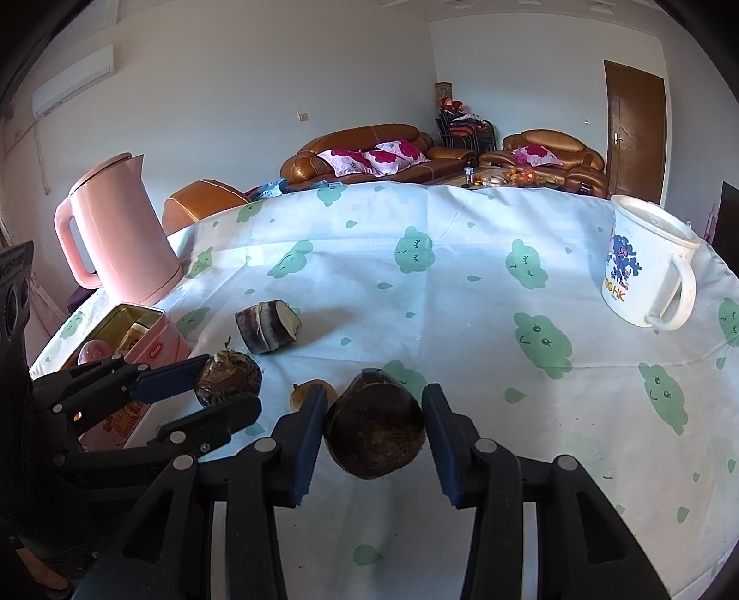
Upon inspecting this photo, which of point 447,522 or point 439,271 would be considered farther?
point 439,271

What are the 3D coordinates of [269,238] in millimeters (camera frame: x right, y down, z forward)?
(-140, -107, 353)

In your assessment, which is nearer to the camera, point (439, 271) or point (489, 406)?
point (489, 406)

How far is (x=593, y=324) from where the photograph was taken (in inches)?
7.28

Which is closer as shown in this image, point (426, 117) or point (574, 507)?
point (574, 507)

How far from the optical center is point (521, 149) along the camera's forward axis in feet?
8.31

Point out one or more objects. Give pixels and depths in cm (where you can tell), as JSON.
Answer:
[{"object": "small orange fruit", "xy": [303, 392]}, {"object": "tin", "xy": [142, 344], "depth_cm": 17.7}]

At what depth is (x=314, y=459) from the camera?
8.4cm

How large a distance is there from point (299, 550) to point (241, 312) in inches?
6.76

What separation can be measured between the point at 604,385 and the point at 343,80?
3522 millimetres

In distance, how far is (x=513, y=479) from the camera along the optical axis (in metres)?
0.06

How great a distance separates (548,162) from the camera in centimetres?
232.1

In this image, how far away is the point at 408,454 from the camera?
0.10 meters

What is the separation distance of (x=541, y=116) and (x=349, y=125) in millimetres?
2555

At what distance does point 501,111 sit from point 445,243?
4202 millimetres

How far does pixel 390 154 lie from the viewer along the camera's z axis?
2.44m

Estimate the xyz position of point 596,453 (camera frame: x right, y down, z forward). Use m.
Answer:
(0.127, 0.077, 0.109)

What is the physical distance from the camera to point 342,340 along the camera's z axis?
215 mm
